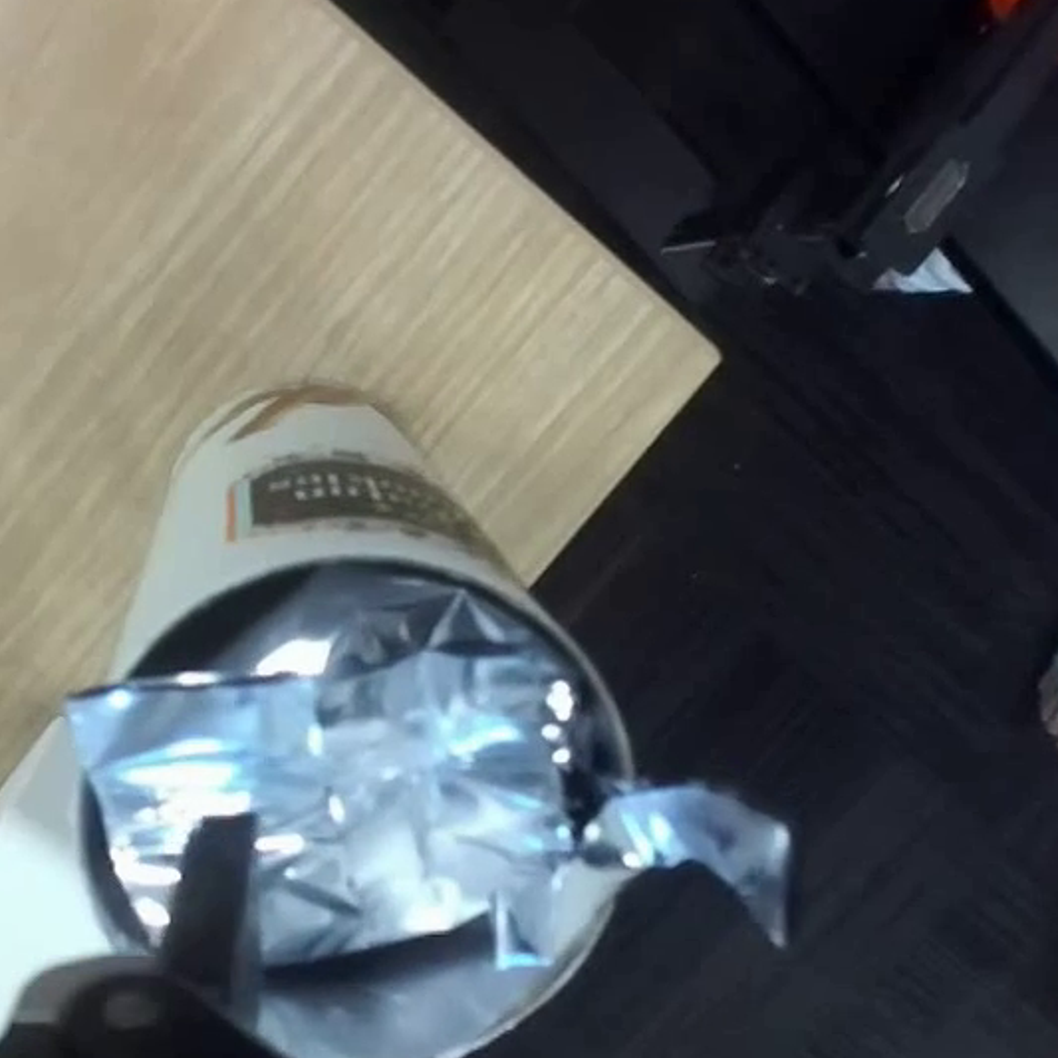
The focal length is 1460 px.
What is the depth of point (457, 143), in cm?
34.9
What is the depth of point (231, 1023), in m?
0.113
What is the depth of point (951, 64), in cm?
37.0
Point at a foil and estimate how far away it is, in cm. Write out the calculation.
Pixel: (388, 721)
Endpoints: (343, 566), (500, 1028)
Apparent size = sqrt((500 - 343)^2 + (1028 - 566)^2) = 488 px
Actual size ≈ 6.3 cm
Distance from the camera = focal length * actual size / apparent size = 1460 * 6.3 / 488 = 18.8 cm
